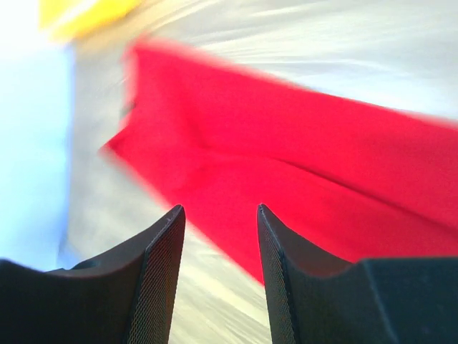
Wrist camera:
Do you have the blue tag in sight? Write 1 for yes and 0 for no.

0

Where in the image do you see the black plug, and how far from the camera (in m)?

not in view

